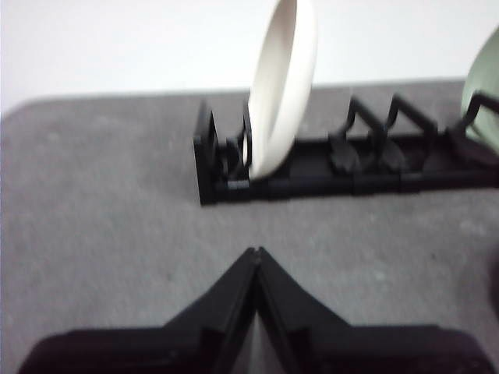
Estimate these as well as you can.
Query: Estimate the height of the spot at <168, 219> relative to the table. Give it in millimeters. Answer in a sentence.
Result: Its height is 0 mm.
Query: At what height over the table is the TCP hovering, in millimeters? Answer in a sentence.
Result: I'd estimate 120 mm.
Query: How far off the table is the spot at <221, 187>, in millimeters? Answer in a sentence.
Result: It's 17 mm up.
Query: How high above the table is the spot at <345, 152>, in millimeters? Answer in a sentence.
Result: It's 23 mm up.
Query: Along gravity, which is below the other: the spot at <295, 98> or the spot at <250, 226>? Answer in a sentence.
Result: It's the spot at <250, 226>.
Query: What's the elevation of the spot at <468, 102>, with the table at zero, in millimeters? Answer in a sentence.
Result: It's 55 mm up.
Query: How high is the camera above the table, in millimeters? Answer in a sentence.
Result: The camera is at 211 mm.
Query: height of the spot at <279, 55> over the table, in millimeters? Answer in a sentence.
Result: It's 119 mm up.
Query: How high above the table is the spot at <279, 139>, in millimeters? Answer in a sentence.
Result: It's 84 mm up.
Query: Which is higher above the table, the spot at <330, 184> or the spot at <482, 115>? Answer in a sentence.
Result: It's the spot at <482, 115>.
